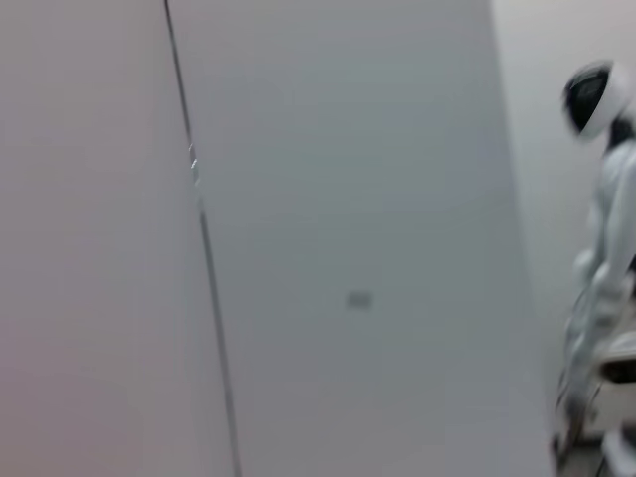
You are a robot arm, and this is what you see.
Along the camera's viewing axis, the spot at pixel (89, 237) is 60.4 cm out.
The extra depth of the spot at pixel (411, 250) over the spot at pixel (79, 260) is 14.8 cm.
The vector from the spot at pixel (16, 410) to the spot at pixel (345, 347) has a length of 38.9 cm.
